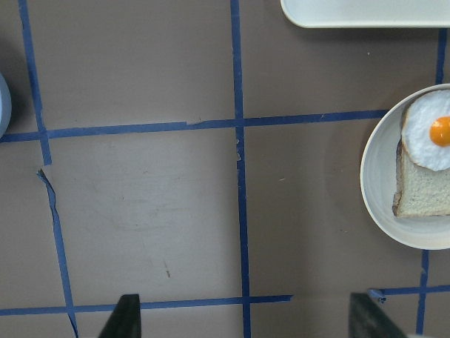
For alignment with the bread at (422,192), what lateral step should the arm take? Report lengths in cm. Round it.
Approximately 24 cm to the right.
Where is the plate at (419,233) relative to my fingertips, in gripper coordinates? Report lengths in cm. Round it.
Measured from the fingertips in the tool frame, the plate at (419,233) lies 25 cm to the right, 4 cm down and 28 cm forward.
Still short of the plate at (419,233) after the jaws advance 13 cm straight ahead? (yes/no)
yes
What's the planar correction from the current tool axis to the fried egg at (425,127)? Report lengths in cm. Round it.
It's 23 cm to the right and 9 cm up in the gripper's frame.
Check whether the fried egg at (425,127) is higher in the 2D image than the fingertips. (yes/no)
Yes.
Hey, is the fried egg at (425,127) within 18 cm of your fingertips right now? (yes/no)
no
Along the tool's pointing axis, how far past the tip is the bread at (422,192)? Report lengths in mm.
261 mm in the pointing direction.
